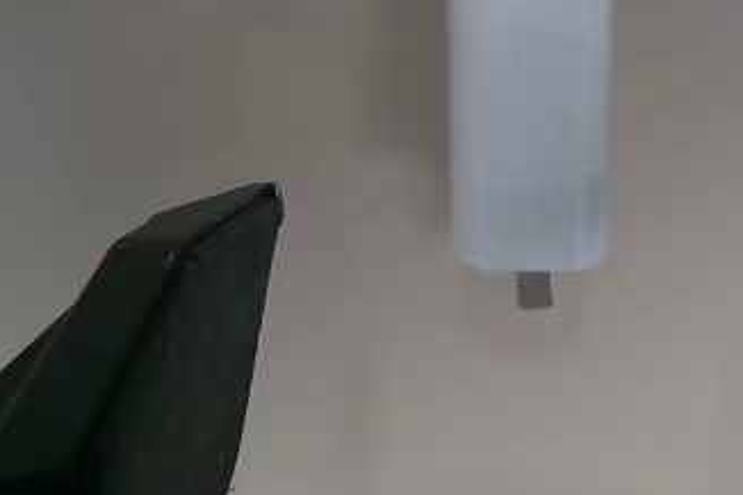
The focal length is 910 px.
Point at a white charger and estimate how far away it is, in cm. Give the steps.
Position in the image: (534, 99)
Endpoints: (450, 111), (609, 111)
Span in pixels = 609 − 450 = 159 px
True span ≈ 2.3 cm
Depth = focal length × true span ÷ span in pixels = 910 × 2.3 ÷ 159 = 13.2 cm
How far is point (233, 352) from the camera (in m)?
0.085
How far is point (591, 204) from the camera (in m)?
0.132
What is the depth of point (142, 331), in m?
0.067
